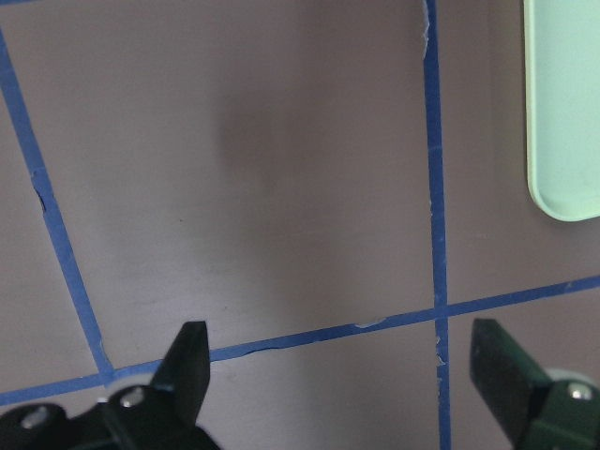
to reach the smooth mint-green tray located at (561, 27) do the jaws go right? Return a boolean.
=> True
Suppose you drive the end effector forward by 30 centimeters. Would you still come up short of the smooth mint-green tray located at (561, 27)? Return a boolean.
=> False
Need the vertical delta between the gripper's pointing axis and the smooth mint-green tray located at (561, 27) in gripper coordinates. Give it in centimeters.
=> 13.3 up
